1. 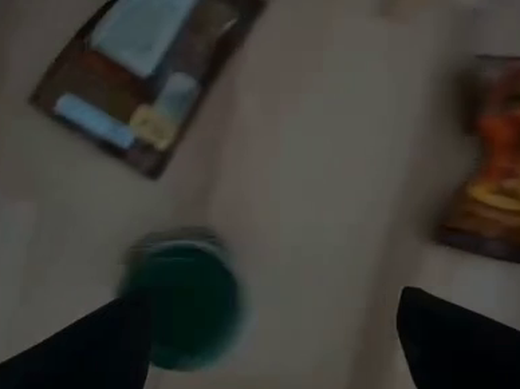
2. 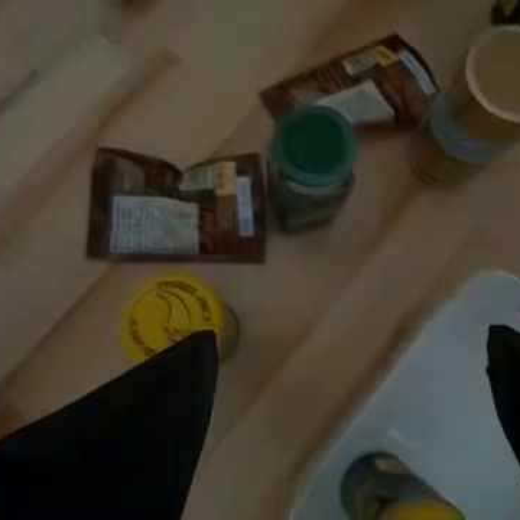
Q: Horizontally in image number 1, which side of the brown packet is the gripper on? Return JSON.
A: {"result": "right"}
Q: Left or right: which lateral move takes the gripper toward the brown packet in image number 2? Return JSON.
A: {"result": "left"}
